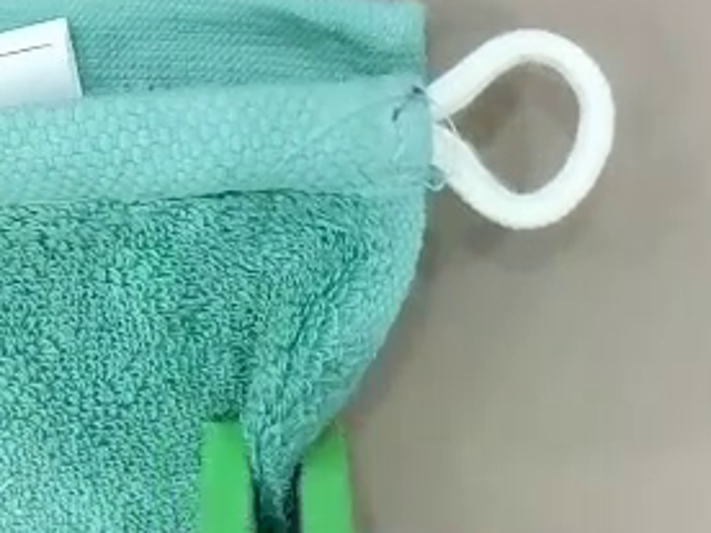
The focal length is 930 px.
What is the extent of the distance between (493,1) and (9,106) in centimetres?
7.6

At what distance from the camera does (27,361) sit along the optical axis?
139mm

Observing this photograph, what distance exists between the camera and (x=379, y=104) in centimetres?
13.2

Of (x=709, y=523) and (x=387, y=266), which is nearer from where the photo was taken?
(x=387, y=266)

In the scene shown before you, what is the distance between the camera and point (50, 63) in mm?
134

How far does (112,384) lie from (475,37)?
0.08m

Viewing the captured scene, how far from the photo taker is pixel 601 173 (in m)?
0.15

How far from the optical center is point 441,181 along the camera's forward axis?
139 millimetres

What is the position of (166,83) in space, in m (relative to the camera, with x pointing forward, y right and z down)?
(0.136, -0.028, -0.027)

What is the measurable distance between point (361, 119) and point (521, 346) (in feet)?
0.17

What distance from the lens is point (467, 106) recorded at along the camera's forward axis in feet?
0.48

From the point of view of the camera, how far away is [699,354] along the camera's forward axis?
0.16 meters

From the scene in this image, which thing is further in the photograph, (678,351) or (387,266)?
(678,351)

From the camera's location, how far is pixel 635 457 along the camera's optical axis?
0.16 m

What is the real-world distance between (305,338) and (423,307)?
0.03 meters

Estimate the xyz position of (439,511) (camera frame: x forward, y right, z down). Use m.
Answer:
(0.164, 0.016, 0.044)

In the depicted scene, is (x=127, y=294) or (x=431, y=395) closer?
(x=127, y=294)

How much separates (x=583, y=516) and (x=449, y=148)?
0.248 ft

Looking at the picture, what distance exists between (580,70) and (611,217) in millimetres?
26

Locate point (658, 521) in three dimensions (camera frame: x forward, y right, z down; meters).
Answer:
(0.167, 0.058, 0.048)

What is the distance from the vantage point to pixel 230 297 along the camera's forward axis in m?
0.14
